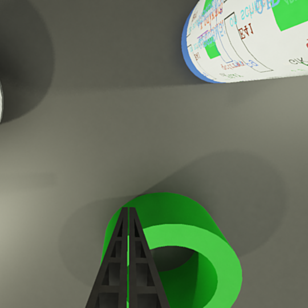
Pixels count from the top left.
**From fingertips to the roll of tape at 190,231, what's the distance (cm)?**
5.8

